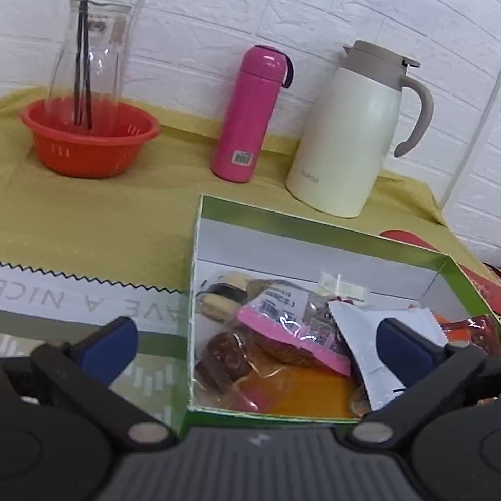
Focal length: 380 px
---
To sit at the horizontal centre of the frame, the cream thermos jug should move left.
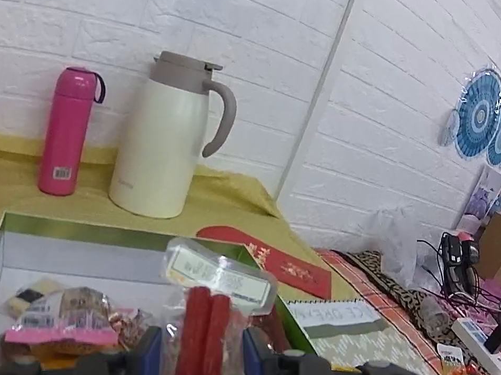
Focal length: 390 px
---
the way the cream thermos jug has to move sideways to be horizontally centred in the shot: right.
